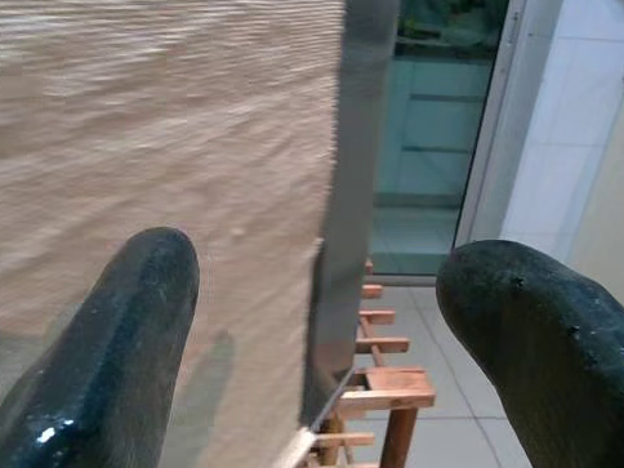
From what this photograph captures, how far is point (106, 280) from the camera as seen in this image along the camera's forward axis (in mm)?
77

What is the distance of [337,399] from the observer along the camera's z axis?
1.328ft

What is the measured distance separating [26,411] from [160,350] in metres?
0.021

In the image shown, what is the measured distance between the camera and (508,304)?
0.272ft

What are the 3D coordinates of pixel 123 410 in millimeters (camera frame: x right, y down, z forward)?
(-23, 21, 61)

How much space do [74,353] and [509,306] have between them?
6.3 cm

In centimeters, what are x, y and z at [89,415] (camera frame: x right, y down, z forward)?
(-2.5, 2.0, 5.7)

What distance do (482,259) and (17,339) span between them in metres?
0.098

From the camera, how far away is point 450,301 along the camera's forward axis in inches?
3.87

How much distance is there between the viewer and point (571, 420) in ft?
0.226

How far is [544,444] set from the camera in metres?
0.075

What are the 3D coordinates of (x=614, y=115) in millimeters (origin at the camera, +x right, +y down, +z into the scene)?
(588, -231, 1031)

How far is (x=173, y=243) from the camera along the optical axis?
0.093 metres

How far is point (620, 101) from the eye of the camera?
3.375 feet

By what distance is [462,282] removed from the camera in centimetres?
9.6
